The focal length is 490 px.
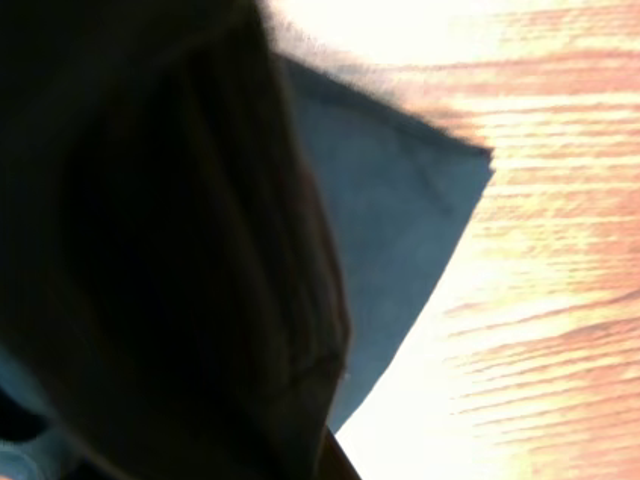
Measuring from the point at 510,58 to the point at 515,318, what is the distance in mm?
102

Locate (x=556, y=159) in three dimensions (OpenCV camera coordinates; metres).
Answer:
(0.083, -0.028, 0.180)

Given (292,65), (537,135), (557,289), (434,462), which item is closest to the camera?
(292,65)

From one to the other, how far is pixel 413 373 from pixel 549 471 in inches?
4.01

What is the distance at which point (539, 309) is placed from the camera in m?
0.207

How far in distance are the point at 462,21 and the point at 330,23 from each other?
0.041 m

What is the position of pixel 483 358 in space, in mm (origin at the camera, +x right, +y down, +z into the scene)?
(69, 50, 213)

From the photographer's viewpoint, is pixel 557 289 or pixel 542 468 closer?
pixel 557 289

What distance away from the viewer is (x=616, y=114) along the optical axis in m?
0.177

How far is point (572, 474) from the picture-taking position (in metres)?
0.252

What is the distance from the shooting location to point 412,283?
19.3 centimetres

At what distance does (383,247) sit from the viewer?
0.604 feet

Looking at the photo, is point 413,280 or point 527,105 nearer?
point 527,105

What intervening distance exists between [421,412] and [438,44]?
0.152m

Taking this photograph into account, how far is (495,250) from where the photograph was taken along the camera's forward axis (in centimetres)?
19.2

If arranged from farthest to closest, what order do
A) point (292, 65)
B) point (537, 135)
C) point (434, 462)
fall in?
1. point (434, 462)
2. point (537, 135)
3. point (292, 65)

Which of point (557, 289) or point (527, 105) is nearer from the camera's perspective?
point (527, 105)

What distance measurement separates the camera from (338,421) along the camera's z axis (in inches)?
8.53

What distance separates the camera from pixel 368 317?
0.196 m

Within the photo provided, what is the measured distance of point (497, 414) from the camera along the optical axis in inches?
8.98

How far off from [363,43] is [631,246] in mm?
133

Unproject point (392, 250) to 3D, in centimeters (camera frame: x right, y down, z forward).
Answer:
(2.6, 0.4, 18.5)

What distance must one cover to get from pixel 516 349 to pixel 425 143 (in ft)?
0.334
